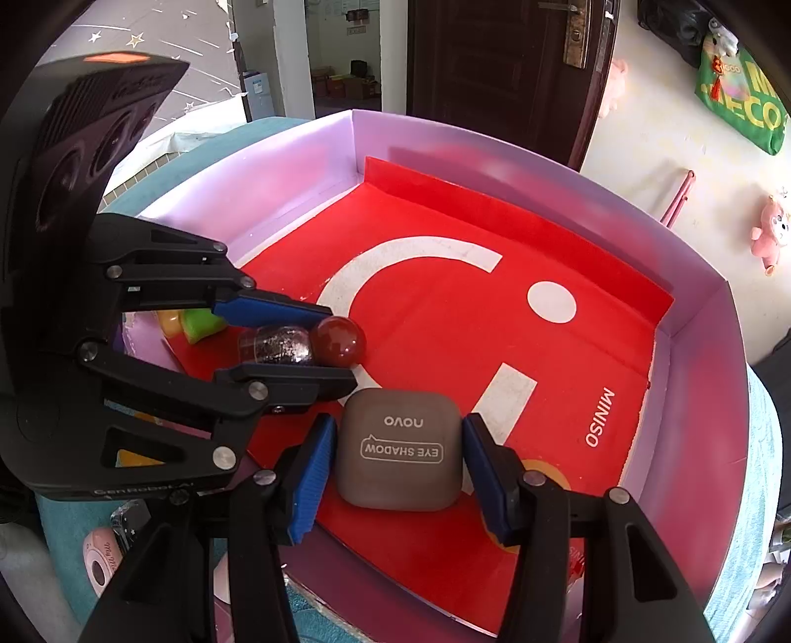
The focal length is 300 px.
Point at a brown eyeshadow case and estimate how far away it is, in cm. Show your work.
Position in the image: (399, 440)
Edge pixels: (337, 445), (462, 454)
Apparent size = sqrt((462 - 337)**2 + (454 - 445)**2) = 125 px
True size ~ 4.5 cm
Distance from the camera = focal length * true size / apparent size = 300 * 4.5 / 125 = 10.8 cm
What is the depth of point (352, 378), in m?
0.124
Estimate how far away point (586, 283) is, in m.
0.166
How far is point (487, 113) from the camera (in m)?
0.709
